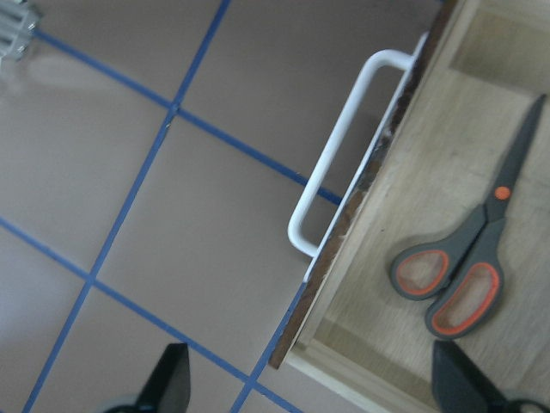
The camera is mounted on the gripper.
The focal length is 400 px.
Between the surface at [515, 142] and the surface at [255, 74], the one closer to the camera is the surface at [515, 142].
Between the surface at [87, 129] and the surface at [517, 21], the one closer to the camera is the surface at [517, 21].
Between the surface at [196, 39] and the surface at [361, 226], the one closer to the camera is the surface at [361, 226].
From where the picture was taken, the surface at [298, 161] is about 18 inches away.
The distance of the surface at [196, 39] from the surface at [515, 142] is about 14 inches.
